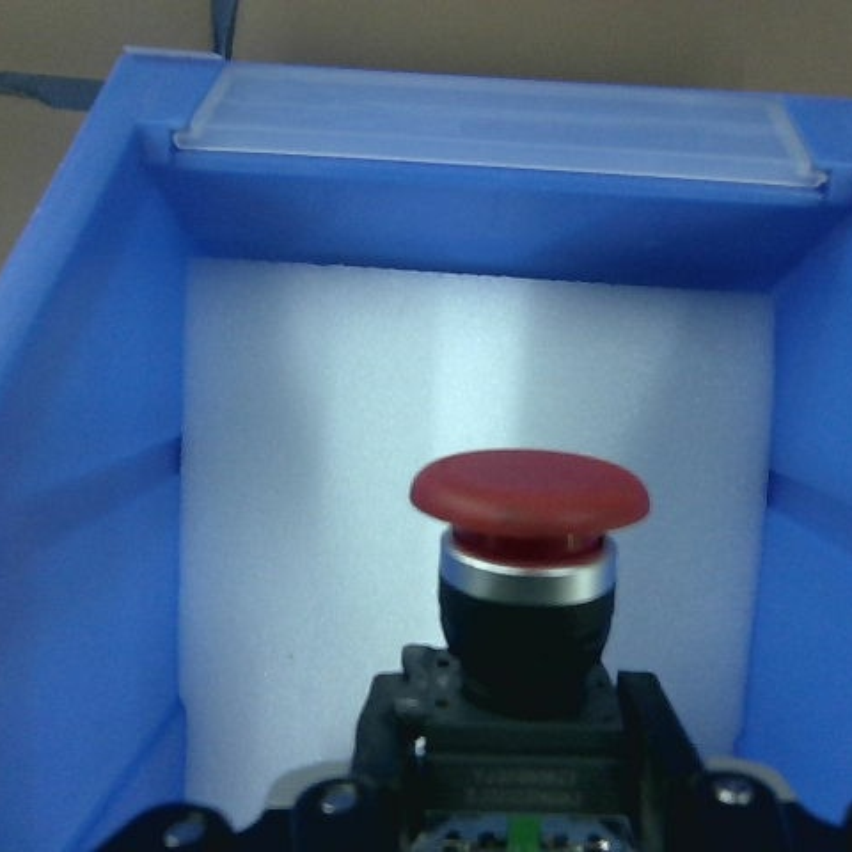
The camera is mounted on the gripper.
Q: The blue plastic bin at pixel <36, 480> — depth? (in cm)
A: 16.2cm, roughly.
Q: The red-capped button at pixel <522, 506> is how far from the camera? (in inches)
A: Close to 5.4in.
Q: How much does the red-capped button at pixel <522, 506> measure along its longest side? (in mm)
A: Probably 40mm.
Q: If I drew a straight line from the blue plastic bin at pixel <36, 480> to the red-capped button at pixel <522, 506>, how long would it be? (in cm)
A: I get 9.7cm.
